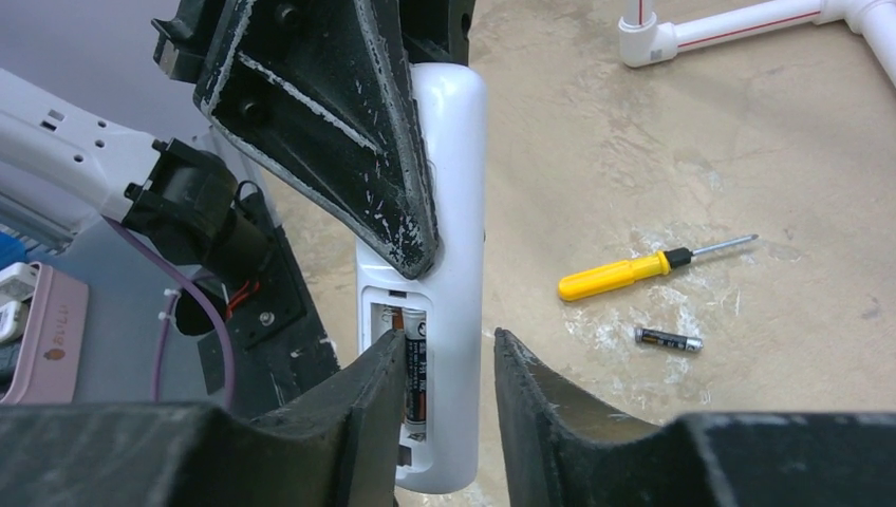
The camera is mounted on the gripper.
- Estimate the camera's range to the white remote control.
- 13.6 cm
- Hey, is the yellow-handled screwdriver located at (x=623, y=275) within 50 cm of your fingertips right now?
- yes
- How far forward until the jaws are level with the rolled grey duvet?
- I can't tell, because I don't see any rolled grey duvet.
